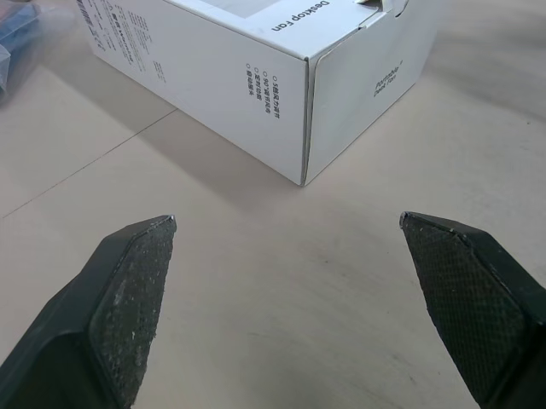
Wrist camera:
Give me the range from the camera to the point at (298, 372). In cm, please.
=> 14
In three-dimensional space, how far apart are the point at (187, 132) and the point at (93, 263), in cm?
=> 19
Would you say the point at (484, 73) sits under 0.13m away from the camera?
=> no
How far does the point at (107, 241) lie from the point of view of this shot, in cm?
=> 7
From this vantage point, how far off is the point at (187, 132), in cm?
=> 24
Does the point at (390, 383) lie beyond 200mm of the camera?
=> no
